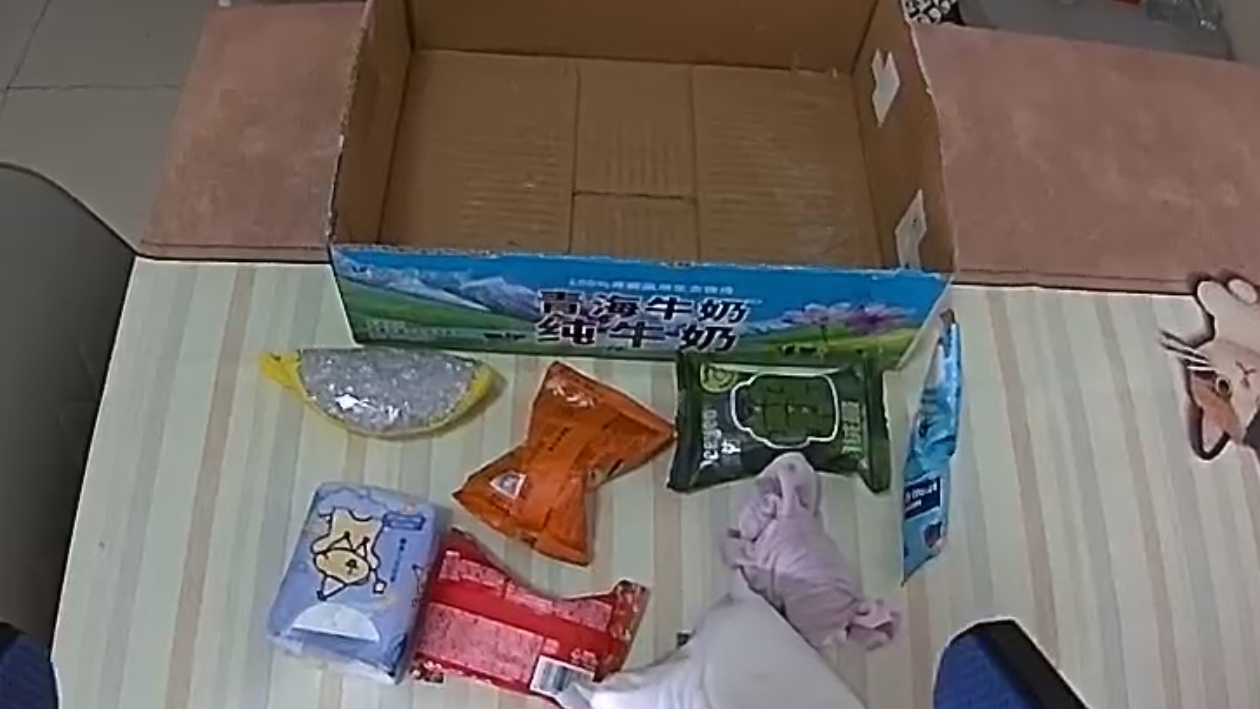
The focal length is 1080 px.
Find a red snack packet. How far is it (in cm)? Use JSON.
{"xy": [482, 626], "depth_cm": 55.2}
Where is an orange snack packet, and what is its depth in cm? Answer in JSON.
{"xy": [588, 431], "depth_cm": 59.8}
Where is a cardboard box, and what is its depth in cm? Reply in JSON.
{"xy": [596, 148], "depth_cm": 73.3}
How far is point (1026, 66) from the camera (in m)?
0.803
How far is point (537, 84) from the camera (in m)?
0.763
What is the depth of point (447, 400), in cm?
61.4
